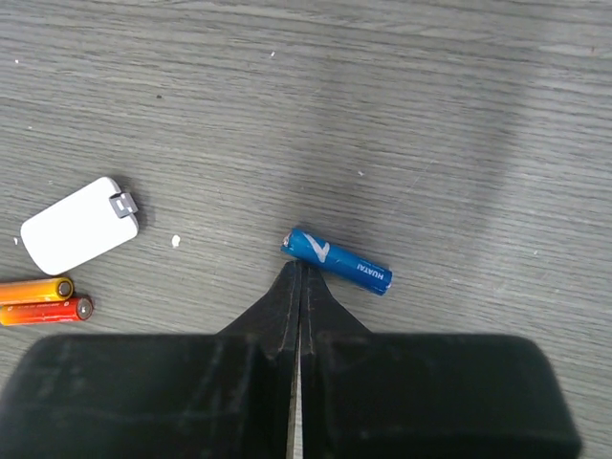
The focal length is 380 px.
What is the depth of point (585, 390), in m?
0.145
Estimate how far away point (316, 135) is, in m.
0.138
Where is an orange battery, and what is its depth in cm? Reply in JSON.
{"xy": [58, 289], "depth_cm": 16.4}
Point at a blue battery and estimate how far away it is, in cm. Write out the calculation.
Position in the image: (300, 244)
Edge pixels: (286, 237), (389, 284)
Size in the image = √((389 − 286)² + (284 − 237)²) = 113 px
Actual size ≈ 4.3 cm
Distance from the camera = focal length × actual size ÷ size in the image = 380 × 4.3 ÷ 113 = 14.5 cm
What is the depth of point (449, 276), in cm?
14.3
